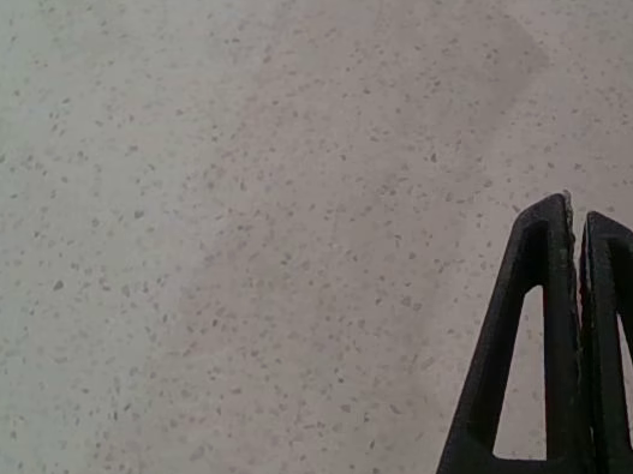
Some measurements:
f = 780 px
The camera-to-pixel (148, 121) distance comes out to 39.0 cm.
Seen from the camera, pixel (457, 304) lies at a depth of 31.4 cm.
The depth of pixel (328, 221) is 34.5 cm.
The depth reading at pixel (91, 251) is 35.6 cm.
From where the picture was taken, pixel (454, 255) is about 32.6 cm away.
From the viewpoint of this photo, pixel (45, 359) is 33.2 cm away.
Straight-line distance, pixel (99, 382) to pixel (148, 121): 12.9 cm.
